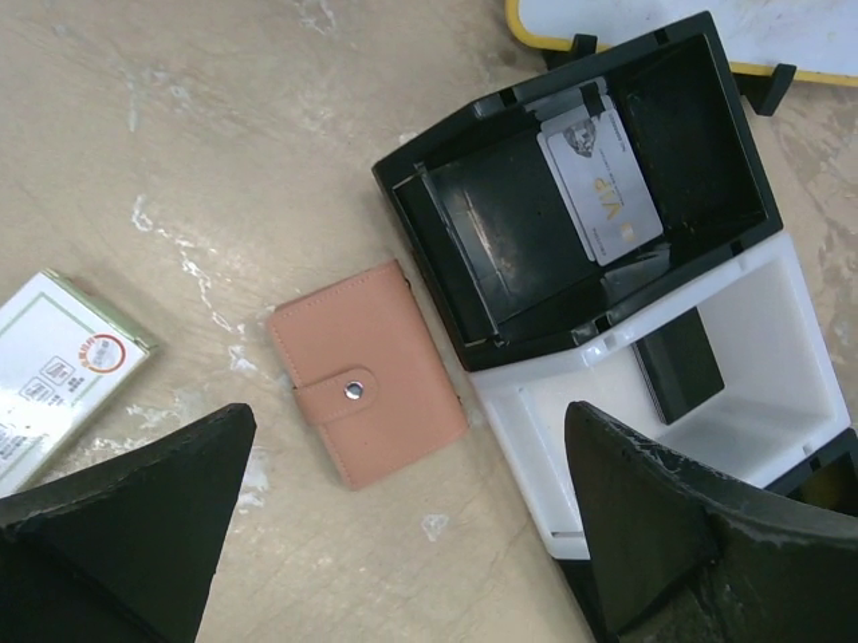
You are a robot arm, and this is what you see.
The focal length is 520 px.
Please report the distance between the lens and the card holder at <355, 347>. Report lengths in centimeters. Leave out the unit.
27.2
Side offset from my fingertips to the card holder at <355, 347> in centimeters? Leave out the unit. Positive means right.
-3.3
